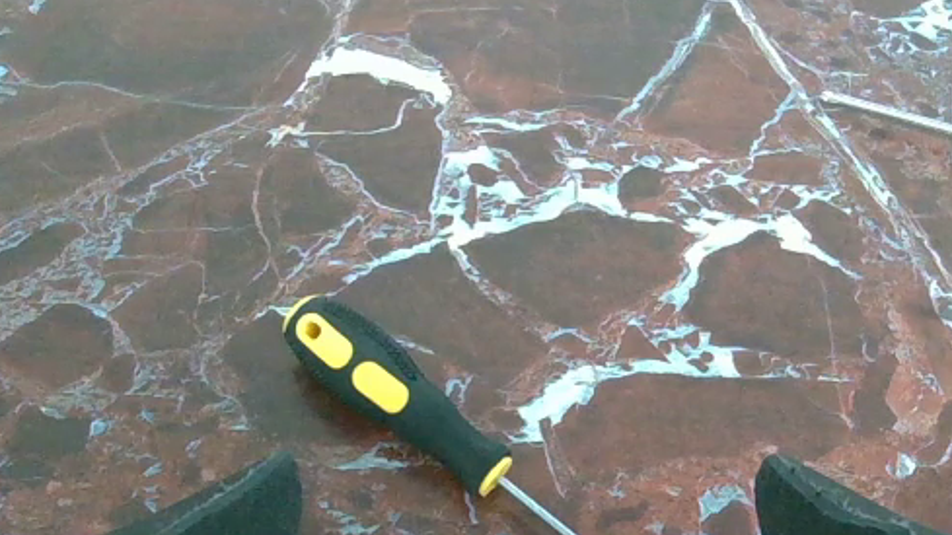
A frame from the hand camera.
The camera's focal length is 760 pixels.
Operator: How far forward until the jaws are level with the black-handled screwdriver at (343, 349)? Answer in a sentence.
Robot: Measured along the approach axis, the fingertips are short of the black-handled screwdriver at (343, 349) by 7.1 centimetres.
Operator: sideways move needed to align with the black-handled screwdriver at (343, 349)? Answer in a sentence.
Robot: The lateral move that lines the hand up with the black-handled screwdriver at (343, 349) is 5.0 centimetres left.
